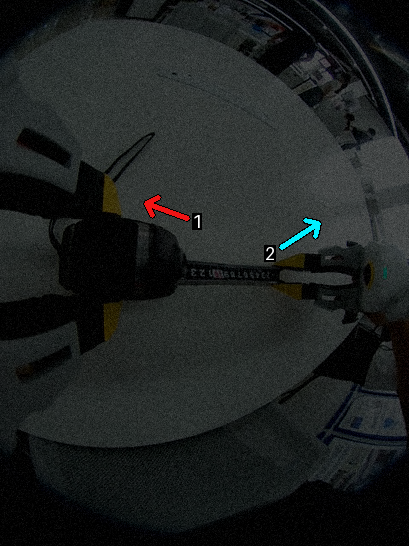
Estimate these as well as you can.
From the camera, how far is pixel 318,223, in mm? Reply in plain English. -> I'd estimate 350 millimetres.
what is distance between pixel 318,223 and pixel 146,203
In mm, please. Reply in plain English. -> Approximately 382 millimetres.
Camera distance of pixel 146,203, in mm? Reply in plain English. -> The depth is 168 millimetres.
